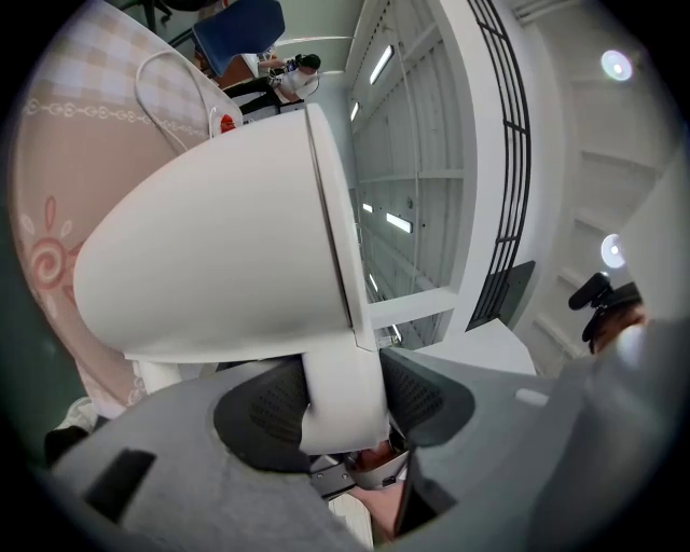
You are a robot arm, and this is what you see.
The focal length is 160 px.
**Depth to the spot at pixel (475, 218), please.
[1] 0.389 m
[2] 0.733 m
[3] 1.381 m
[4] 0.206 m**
3

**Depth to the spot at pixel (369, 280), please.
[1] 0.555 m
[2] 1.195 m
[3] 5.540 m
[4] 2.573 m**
3

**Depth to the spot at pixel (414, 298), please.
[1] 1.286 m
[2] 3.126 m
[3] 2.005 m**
3

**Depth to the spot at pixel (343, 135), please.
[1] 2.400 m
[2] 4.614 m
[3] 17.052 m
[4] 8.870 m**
2

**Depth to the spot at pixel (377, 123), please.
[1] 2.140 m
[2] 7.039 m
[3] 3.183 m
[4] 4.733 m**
3

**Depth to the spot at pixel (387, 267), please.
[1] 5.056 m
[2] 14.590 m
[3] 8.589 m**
1

